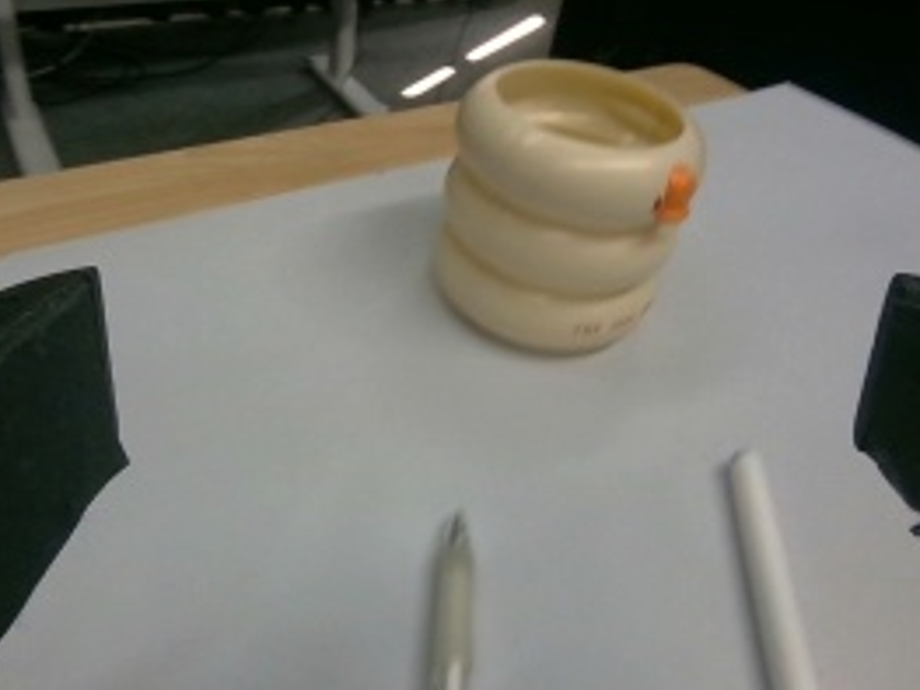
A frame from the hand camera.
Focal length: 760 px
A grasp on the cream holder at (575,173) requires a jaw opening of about 3.8 in.
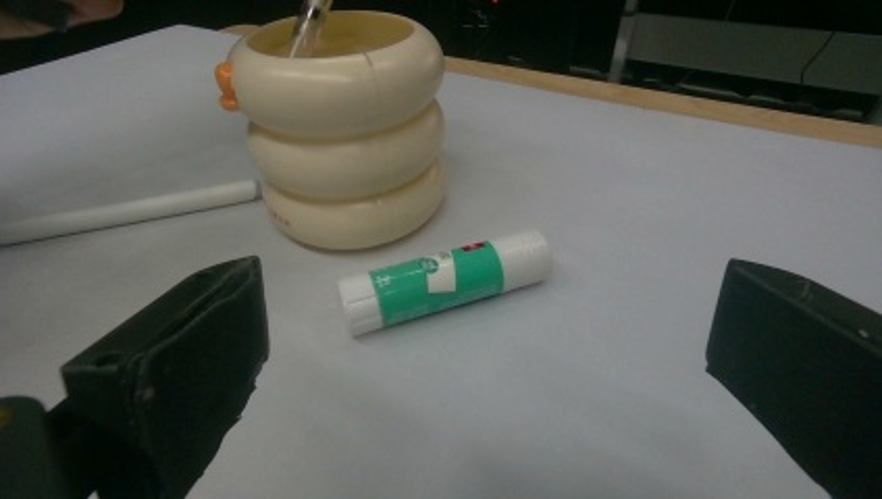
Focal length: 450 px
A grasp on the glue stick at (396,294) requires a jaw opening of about 1.0 in.
